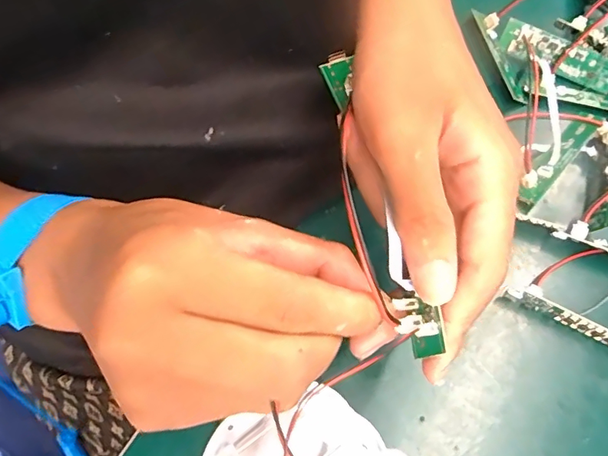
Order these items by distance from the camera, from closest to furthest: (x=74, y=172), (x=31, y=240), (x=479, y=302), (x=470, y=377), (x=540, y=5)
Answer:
(x=479, y=302) < (x=31, y=240) < (x=470, y=377) < (x=74, y=172) < (x=540, y=5)

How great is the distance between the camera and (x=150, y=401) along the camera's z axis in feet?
0.51

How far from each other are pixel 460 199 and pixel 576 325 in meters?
0.12

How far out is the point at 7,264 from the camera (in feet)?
0.69

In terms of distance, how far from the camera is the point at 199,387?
14.8 cm

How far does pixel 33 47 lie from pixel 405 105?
0.16 meters

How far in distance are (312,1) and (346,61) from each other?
54 mm

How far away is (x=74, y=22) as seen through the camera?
0.714 ft

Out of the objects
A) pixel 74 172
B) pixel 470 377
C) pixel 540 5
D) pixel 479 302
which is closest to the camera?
pixel 479 302

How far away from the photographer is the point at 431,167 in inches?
6.65

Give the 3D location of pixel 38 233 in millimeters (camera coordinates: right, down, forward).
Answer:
(-107, 2, 211)

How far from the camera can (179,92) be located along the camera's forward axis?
26.0 centimetres

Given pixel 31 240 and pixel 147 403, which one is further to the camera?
pixel 31 240

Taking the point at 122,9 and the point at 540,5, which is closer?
the point at 122,9

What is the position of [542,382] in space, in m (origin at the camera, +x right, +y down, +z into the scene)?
(0.123, 0.079, 0.237)

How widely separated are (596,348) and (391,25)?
0.20 metres

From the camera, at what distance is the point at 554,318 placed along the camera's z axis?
0.25 metres

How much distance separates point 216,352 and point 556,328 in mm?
194

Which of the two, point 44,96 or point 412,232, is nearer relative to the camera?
point 412,232

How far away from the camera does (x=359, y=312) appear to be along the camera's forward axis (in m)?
0.16

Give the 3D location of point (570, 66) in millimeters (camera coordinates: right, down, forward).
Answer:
(181, -110, 304)

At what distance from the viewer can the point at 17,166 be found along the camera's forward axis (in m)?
0.27
